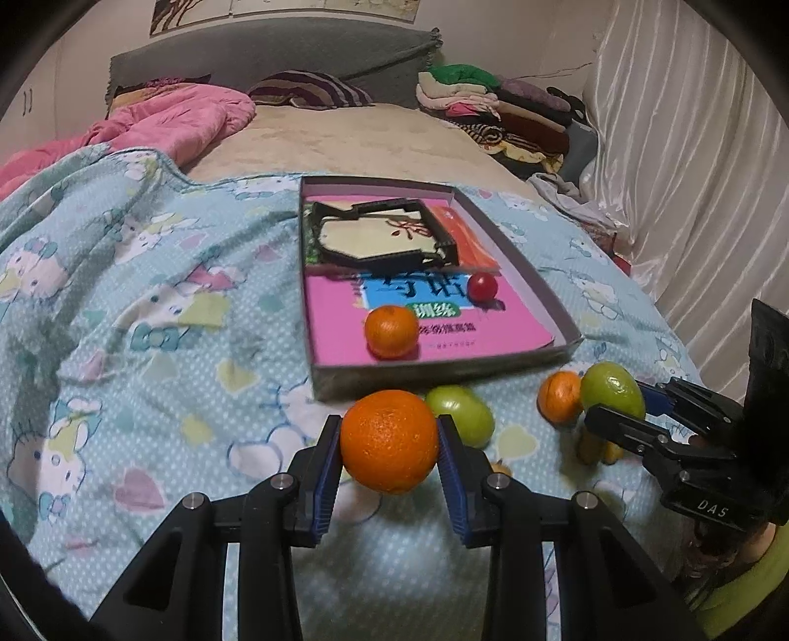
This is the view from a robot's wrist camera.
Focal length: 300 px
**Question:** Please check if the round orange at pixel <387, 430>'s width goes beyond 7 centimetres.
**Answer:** No

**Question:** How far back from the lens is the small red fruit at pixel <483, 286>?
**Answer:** 26.2 centimetres

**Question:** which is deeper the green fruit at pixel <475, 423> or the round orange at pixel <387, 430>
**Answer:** The green fruit

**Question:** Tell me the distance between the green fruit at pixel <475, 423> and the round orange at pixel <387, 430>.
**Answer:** 8.9 centimetres

